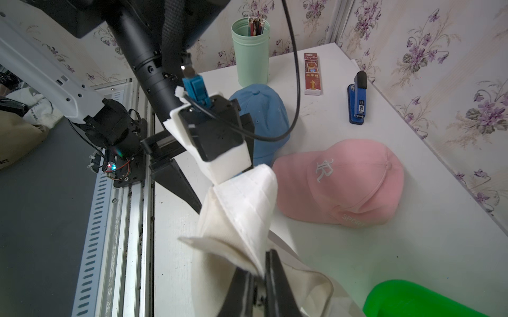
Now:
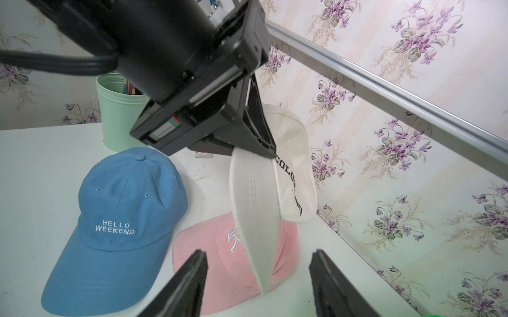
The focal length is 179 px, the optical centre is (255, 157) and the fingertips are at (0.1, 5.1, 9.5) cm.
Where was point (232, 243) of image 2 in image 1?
[319, 174]
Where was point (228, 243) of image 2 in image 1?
[316, 173]
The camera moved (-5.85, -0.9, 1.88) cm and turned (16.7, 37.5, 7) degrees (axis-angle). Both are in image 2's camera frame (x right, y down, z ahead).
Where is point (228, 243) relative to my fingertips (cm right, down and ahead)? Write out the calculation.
Match in image 1: (316, 173)
Lens distortion: small
With the camera's turn undone = (316, 173) rotated by (-16.7, -37.5, -7) degrees = (199, 230)
Parallax in x = 199 - 228 = -29 px
Pixels from centre = 199 - 255 = -56 px
Depth = (focal length * move right - pixels from centre * move ahead) / parallax = (179 * (-5.85) - (-56) * 1.88) / (-29) = (-1047.15 - (-105.28)) / (-29) = -941.87 / (-29) = 32.5 cm
Right of the camera ≈ -5.0 cm
Down from the camera ≈ 14.6 cm
From the fingertips = (right, down, depth) - fingertips = (-5.0, 14.6, 32.5) - (0.1, 5.1, 9.5) = (-5.1, 9.5, 23.0) cm
Between the fingers? no
